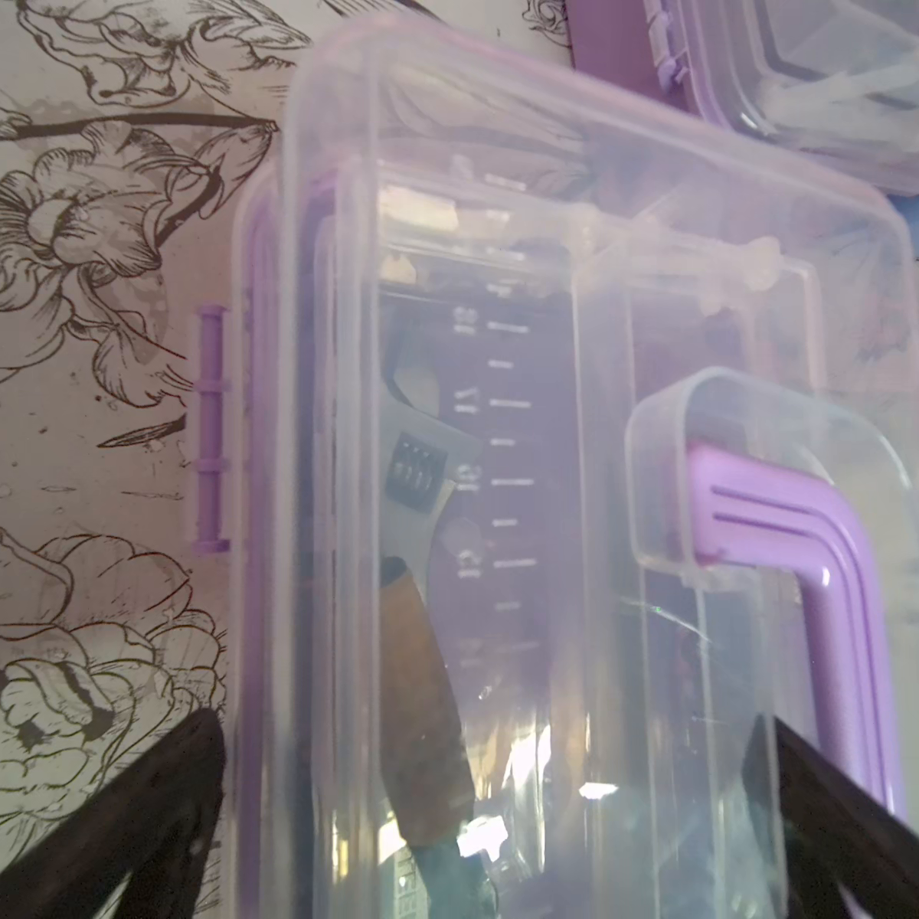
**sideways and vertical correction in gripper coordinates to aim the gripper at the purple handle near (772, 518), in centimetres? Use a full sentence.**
The in-plane displacement from the gripper axis to the purple handle near (772, 518) amounts to 5.7 centimetres right and 3.0 centimetres up.

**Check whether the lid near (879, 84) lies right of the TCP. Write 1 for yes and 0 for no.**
1

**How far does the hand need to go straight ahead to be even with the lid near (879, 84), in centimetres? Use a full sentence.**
Projected onto the approach axis, the distance from the fingertips to the lid near (879, 84) comes to 15.1 centimetres.

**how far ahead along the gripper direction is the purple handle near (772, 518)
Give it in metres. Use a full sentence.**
Moving straight along its axis, the tool tip reaches the level of the purple handle near (772, 518) after 0.024 metres.

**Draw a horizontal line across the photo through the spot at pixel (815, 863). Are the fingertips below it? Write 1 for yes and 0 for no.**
0.

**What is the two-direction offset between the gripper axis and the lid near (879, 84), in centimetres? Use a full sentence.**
Aligning the claw with the lid near (879, 84) in the gripper's frame takes 13.7 centimetres right and 11.4 centimetres up.

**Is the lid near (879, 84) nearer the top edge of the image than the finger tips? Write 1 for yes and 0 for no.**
1.

